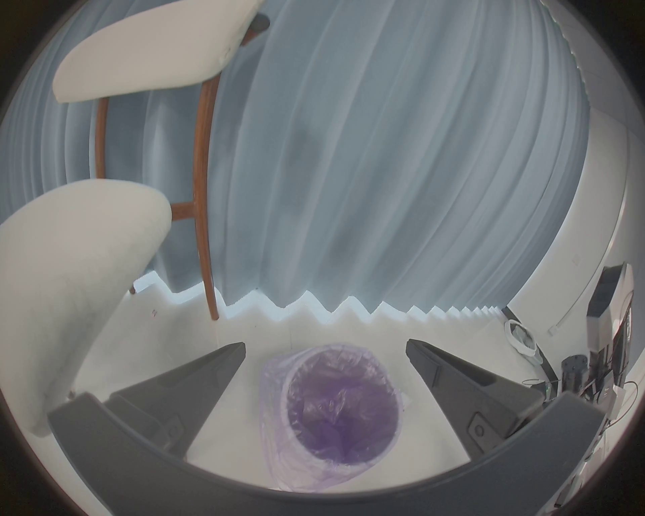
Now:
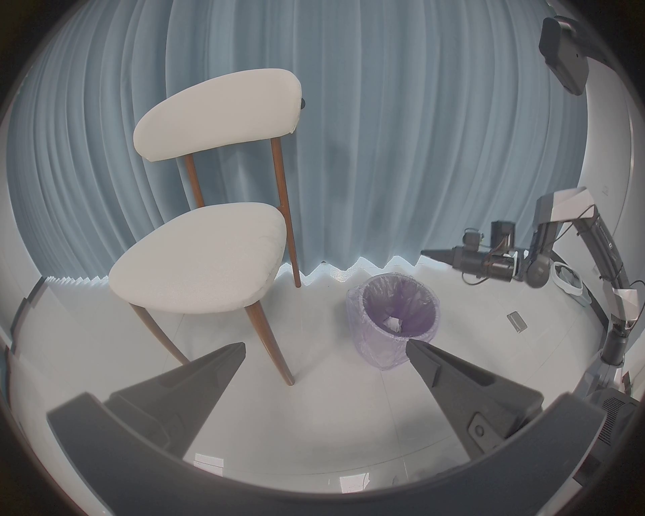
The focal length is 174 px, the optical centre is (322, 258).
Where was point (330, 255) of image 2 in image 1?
[267, 283]
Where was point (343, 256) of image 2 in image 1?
[283, 289]
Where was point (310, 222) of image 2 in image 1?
[243, 235]
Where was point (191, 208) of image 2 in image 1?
[88, 176]
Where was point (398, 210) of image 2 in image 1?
[369, 245]
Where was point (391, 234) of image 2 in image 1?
[352, 274]
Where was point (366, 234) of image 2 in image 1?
[320, 267]
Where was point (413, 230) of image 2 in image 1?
[379, 271]
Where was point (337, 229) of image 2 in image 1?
[281, 253]
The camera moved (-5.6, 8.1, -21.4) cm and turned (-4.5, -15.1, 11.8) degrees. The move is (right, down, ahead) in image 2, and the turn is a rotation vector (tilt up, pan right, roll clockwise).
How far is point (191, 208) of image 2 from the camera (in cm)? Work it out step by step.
In image 1: (88, 176)
Lens distortion: too large to triangulate
Depth by eye ~ 52.8 cm
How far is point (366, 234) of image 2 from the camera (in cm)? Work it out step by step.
In image 1: (320, 267)
Lens distortion: small
With the camera's turn undone = (320, 267) rotated by (4.5, 15.1, -11.8) degrees = (367, 249)
Shift in y = 249 - 234 = 15 px
Pixels from centre = 249 - 258 = -9 px
Depth = (focal length * move down - pixels from centre * move ahead) / shift = (174 * 8.1 - (-9) * (-21.4)) / 15 = (1409.4 - 192.6) / 15 = 1216.8 / 15 = 81.1 cm
